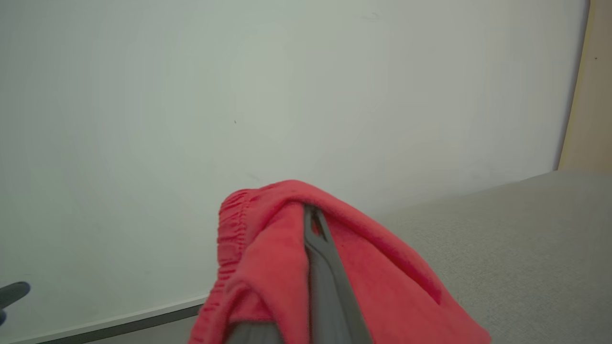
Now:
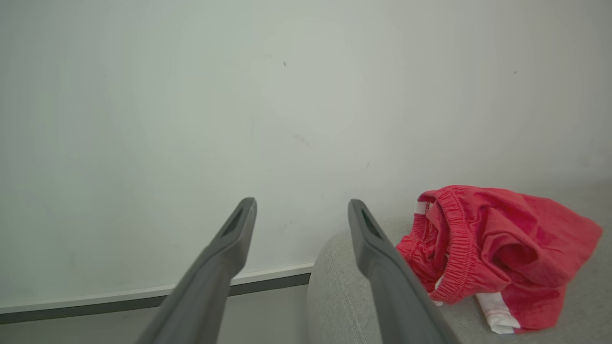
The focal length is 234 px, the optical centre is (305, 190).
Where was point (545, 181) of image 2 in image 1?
[449, 193]
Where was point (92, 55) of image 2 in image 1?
[80, 126]
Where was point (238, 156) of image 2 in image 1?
[203, 196]
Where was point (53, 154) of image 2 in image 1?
[43, 205]
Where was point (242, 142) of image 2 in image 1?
[206, 184]
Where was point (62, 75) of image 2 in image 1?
[54, 143]
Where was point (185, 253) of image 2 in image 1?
[161, 280]
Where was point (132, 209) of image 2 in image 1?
[113, 247]
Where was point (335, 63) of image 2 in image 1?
[274, 122]
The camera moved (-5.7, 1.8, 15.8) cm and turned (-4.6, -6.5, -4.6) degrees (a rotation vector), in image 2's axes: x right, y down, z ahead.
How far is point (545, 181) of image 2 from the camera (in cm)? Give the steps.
Match in image 1: (449, 193)
Lens distortion: too large to triangulate
Depth ≈ 64.7 cm
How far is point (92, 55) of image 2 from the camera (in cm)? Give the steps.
Match in image 1: (80, 126)
Lens distortion: too large to triangulate
Depth ≈ 41.8 cm
